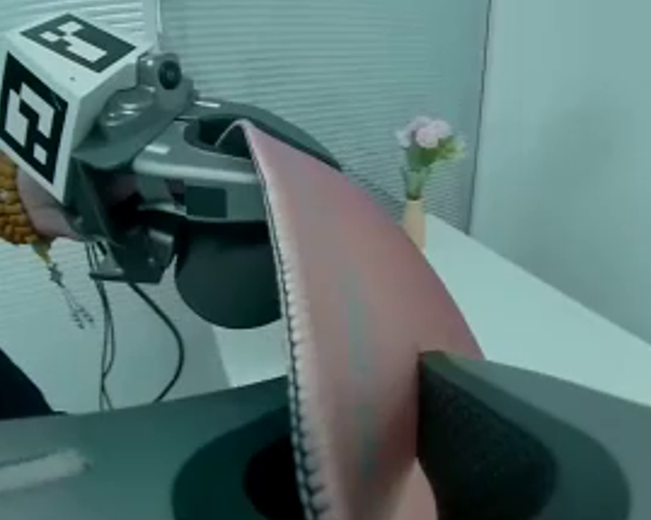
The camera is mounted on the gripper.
- Can you tell how far the tabletop at (584, 327) is from the camera? No need to be exact. Tell me briefly.
- Looks like 55 cm.
- Please report the distance between the lens and the surface at (620, 211). No need to be exact. Tell me briefly.
- I'd estimate 90 cm.
- Could you work out the distance between the tabletop at (584, 327) and the surface at (620, 211)? No need to be exact. Tell me briefly.
- It's about 65 cm.
- Can you tell how far the surface at (577, 378) is from the camera? No need to be exact. Tell me briefly.
- 48 cm, roughly.
- How far does the surface at (189, 185) lie from the point of view of this shot? No need to be exact. Tell me briefly.
- About 18 cm.
- Distance from the surface at (567, 349) to the surface at (577, 378)? No need to be exact. Tell me briefly.
- It comes to 6 cm.
- Relative to the camera, is the surface at (613, 122) farther off than the surface at (107, 107)? Reply YES or NO.
- YES
